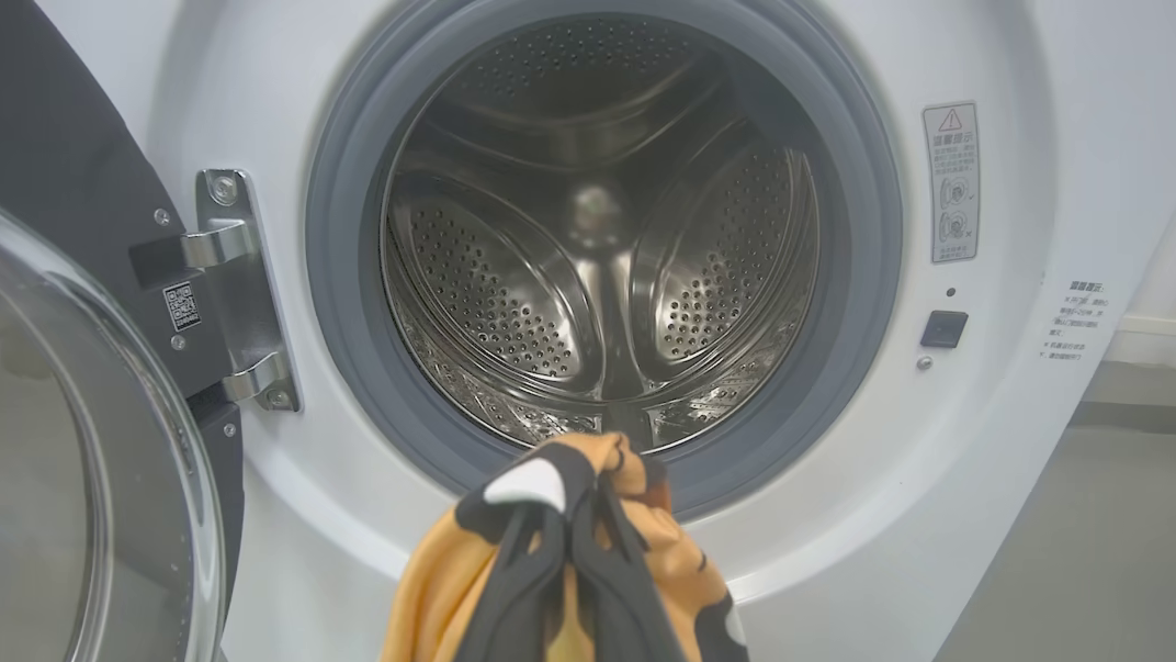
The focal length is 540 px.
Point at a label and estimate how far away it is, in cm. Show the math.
Pixel: (951, 122)
Edges: (949, 105), (958, 259)
Apparent size = sqrt((958 - 949)^2 + (259 - 105)^2) = 154 px
True size ≈ 8.1 cm
Distance from the camera = focal length * true size / apparent size = 540 * 8.1 / 154 = 28.4 cm
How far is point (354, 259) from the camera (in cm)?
29.3
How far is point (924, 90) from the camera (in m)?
0.254
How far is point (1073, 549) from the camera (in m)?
0.761
